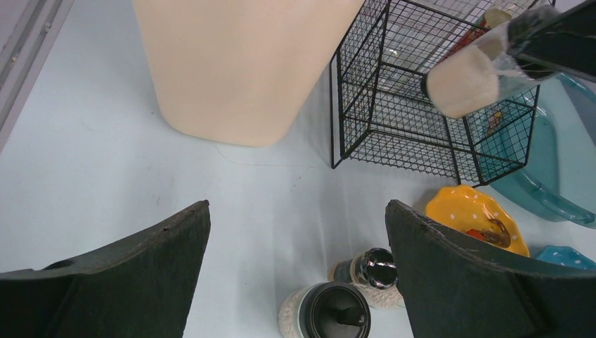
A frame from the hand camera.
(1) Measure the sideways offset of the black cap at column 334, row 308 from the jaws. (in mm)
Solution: right 31 mm
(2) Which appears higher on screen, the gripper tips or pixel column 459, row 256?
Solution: the gripper tips
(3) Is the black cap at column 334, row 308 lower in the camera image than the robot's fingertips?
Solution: yes
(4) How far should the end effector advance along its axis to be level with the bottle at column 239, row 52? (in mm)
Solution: 167 mm
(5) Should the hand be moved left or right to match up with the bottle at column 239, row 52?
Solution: left
